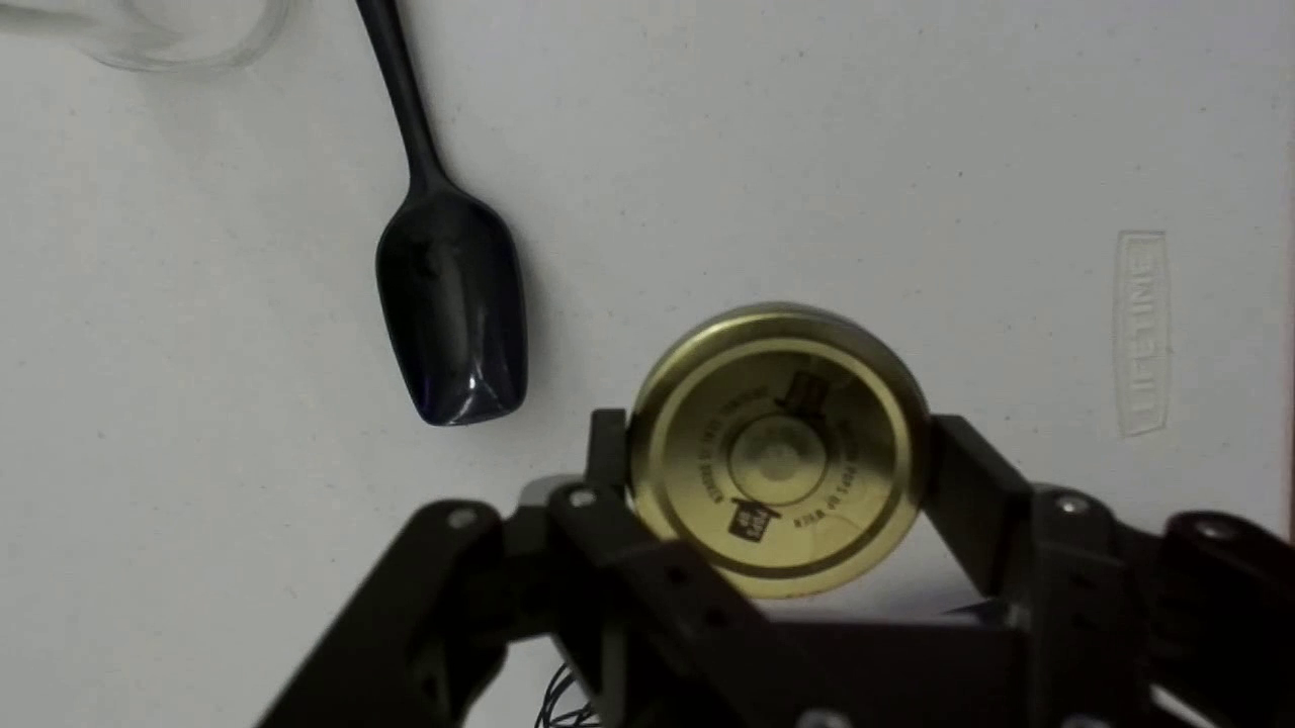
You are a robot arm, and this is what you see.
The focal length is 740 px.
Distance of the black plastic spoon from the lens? 267 mm
